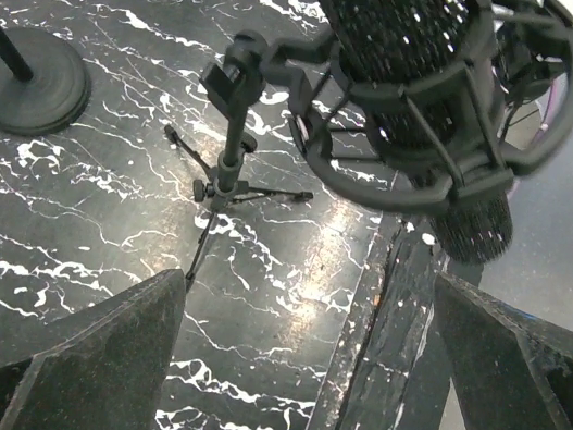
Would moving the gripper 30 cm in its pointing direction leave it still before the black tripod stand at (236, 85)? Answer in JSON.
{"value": false}
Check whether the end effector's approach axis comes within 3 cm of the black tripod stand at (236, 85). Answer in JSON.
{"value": false}
